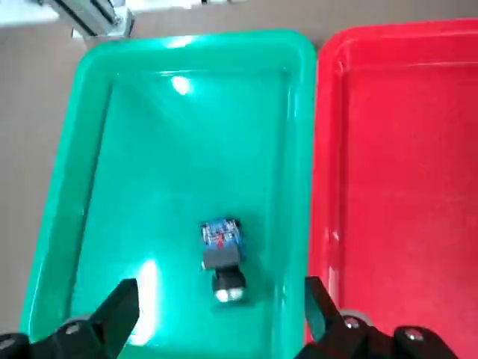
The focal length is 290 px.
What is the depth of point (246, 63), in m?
0.305
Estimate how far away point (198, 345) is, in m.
0.262
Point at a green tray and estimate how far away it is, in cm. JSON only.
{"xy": [188, 129], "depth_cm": 31.2}
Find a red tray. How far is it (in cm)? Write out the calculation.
Location: (393, 243)
Opposite edges: (393, 25), (393, 328)
Size in pixels = 328 - 25 = 303 px
True size ≈ 25.9 cm
Distance from the camera = focal length × true size / size in pixels = 290 × 25.9 / 303 = 24.8 cm
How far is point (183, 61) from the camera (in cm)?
31.7
